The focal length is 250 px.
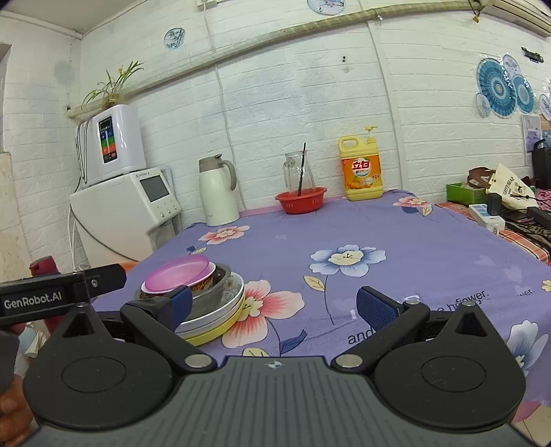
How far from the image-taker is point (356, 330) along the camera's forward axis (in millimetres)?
253

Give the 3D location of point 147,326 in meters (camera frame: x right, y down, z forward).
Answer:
(-0.040, 0.032, 0.069)

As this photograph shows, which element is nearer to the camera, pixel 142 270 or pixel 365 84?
pixel 142 270

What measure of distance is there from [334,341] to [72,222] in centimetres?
120.9

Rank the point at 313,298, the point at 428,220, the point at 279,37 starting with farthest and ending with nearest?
the point at 279,37 > the point at 428,220 > the point at 313,298

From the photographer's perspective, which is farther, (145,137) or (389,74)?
(145,137)

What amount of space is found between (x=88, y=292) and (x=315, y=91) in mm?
993

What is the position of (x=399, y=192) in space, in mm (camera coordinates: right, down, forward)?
(464, -117, 882)

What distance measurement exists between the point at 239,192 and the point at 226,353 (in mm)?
816

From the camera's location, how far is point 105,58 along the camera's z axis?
887 mm

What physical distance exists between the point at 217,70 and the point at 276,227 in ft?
2.31

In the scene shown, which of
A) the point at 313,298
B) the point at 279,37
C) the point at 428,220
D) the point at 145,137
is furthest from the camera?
the point at 145,137

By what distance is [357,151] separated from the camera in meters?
0.84

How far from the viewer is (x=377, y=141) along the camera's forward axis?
3.032 feet

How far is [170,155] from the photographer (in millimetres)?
1008

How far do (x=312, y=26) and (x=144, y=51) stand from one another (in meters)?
0.77

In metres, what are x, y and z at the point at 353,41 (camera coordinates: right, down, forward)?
(0.314, -0.742, 0.816)

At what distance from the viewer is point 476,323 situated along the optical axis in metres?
0.06

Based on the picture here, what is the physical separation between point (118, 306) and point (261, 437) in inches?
19.31

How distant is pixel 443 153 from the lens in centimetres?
90.0

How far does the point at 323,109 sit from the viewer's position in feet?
3.00

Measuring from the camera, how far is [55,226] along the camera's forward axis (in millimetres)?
816
